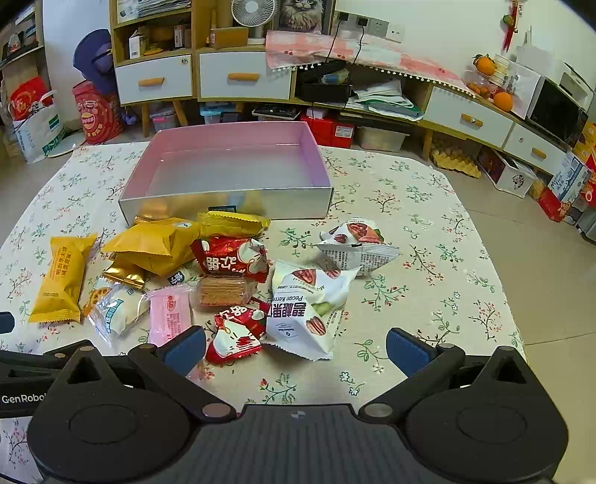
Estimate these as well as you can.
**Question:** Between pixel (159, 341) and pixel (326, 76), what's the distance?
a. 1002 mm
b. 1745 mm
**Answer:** a.

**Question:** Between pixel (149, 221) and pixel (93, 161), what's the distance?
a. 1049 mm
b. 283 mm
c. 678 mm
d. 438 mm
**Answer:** b.

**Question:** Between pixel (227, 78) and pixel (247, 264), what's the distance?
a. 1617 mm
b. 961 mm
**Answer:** b.

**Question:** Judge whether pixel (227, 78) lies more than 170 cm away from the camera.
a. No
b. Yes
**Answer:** a.

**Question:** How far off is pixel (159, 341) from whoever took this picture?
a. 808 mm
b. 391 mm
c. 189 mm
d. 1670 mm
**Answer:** c.

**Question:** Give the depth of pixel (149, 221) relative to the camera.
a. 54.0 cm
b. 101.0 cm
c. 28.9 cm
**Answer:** c.

